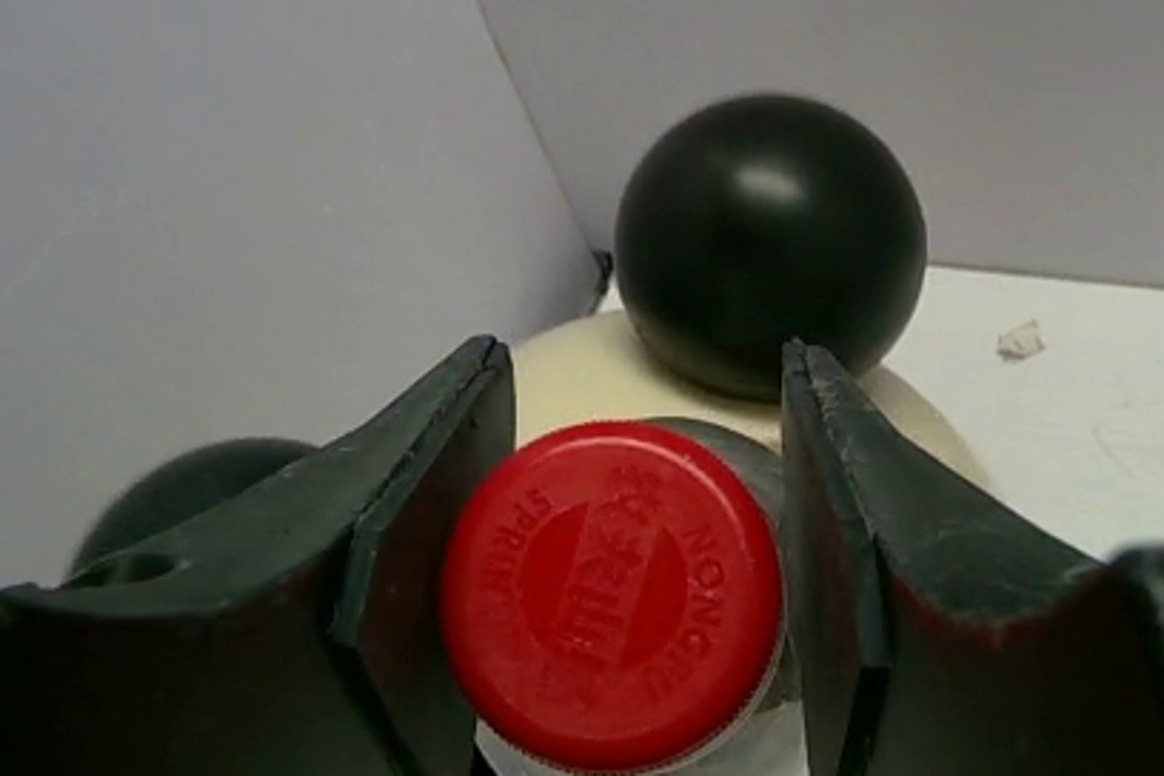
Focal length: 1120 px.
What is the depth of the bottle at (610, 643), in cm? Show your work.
Physical span ≈ 2.9 cm
Endpoints: (451, 657), (784, 629)
Span in the image = √((784 - 451)² + (657 - 629)²) = 334 px
Depth = focal length × physical span / span in the image = 1120 × 2.9 / 334 = 9.7 cm
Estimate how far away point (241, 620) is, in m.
0.062
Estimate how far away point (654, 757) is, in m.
0.095
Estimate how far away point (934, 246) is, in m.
0.686
